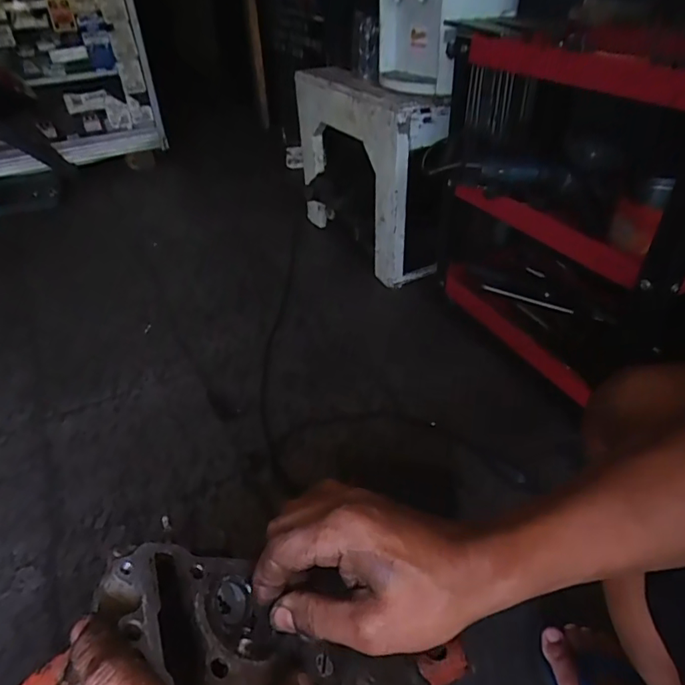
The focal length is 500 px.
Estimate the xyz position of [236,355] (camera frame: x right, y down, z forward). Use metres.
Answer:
(-0.226, 0.028, 1.069)

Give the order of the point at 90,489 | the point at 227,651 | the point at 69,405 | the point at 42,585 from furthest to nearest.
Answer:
the point at 69,405
the point at 90,489
the point at 42,585
the point at 227,651

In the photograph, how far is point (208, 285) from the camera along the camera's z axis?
48.23 inches

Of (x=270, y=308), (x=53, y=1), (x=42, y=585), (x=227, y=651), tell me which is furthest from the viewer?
(x=53, y=1)

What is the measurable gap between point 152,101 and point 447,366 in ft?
5.477

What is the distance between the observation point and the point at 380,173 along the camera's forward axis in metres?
1.155

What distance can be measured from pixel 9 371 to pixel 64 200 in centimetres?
71.3

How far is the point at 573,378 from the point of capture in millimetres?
845

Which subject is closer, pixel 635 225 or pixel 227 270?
pixel 635 225

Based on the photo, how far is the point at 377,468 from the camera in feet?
2.733

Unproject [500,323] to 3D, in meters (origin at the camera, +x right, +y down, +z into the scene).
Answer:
(0.306, -0.037, 0.977)

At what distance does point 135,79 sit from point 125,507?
1.756 metres

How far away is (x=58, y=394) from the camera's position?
0.980 metres

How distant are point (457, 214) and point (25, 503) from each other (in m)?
0.966

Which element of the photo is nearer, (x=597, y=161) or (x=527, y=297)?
(x=597, y=161)

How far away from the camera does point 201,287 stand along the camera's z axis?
1.227m

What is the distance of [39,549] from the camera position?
0.737 meters

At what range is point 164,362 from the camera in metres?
1.065

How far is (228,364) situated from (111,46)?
4.907 feet

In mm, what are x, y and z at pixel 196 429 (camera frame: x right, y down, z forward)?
(-265, 158, 914)

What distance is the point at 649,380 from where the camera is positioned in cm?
38.2

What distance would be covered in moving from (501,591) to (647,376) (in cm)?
22.2

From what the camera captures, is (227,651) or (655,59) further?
(655,59)
